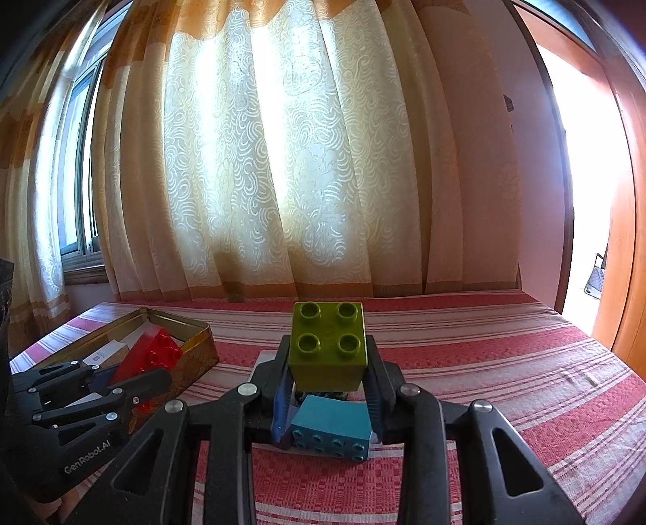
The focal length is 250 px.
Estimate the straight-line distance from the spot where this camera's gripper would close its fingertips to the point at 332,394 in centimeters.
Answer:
11.5

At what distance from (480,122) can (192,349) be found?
61.3cm

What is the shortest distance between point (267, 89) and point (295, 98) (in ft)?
0.228

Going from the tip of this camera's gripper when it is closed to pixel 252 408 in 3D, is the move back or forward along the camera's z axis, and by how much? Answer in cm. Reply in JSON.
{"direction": "back", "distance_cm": 5.8}

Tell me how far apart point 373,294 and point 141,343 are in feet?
1.398

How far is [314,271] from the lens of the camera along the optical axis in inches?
19.22

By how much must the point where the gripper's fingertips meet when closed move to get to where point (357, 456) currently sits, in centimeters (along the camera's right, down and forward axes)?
(2.3, 9.8, 2.2)

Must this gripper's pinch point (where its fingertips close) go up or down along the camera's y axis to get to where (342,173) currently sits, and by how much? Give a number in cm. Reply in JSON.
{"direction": "up", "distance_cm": 22.0}

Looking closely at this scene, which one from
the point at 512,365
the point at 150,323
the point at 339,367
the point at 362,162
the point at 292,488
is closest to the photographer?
the point at 339,367

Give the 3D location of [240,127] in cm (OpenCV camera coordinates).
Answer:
(-15.8, -28.0, 37.9)

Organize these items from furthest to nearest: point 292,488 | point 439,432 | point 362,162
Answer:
point 362,162 → point 292,488 → point 439,432

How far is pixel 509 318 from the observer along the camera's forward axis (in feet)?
1.138

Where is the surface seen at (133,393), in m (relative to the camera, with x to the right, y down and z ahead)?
(-0.116, 0.070, 0.103)

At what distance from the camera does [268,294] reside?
1.658 ft

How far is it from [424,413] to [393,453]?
0.142m

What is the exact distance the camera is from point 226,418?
0.062m

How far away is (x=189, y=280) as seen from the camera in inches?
19.69

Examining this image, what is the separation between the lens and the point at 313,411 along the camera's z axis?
0.180 m

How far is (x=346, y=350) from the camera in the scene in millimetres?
95

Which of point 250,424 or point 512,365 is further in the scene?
point 512,365

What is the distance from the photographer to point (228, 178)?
0.441m

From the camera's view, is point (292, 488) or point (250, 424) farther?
point (292, 488)

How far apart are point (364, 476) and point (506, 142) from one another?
585 millimetres

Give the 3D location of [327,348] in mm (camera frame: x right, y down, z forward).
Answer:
(1, 28, 96)

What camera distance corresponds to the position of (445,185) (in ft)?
1.295

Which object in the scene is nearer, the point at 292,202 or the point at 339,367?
the point at 339,367

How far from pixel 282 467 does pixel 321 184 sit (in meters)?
0.417
